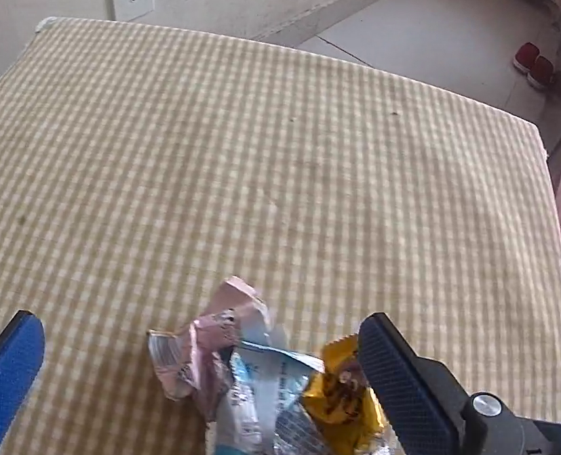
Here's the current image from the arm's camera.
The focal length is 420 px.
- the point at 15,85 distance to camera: 31.9cm.
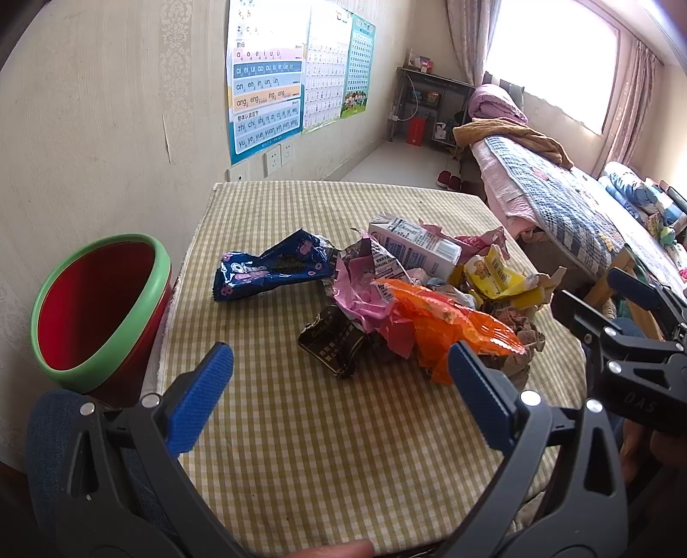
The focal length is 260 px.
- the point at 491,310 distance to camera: 25.5cm.
